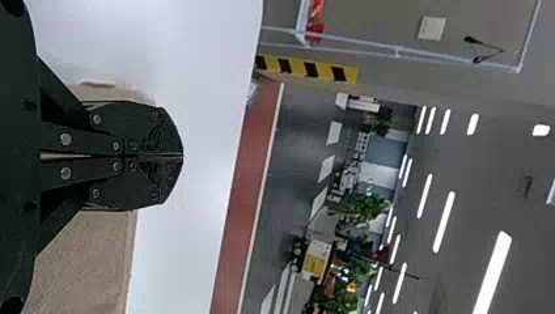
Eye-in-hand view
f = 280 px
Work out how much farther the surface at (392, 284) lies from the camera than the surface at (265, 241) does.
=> 5.23m.
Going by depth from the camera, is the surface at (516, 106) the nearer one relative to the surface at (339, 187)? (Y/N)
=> Y.
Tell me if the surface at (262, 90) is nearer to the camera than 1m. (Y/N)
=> N.
